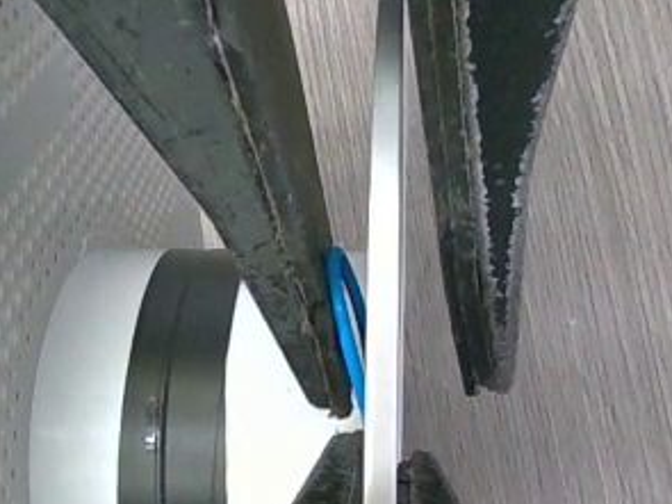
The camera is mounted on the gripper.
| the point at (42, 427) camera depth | 0.16 m |
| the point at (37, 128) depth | 0.16 m |
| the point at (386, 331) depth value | 0.10 m |
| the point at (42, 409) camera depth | 0.16 m |
